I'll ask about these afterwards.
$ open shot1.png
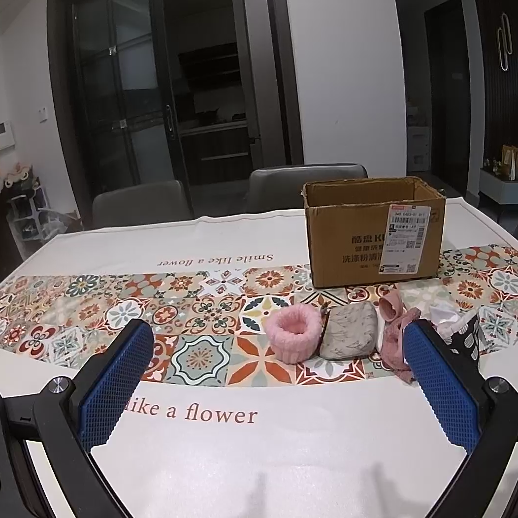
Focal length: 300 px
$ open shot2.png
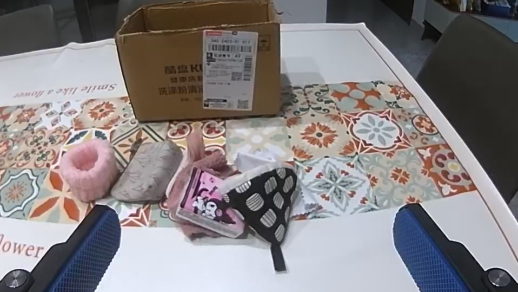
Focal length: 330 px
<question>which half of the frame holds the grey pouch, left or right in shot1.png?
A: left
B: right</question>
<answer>B: right</answer>
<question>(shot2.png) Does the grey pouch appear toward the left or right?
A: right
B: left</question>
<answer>B: left</answer>
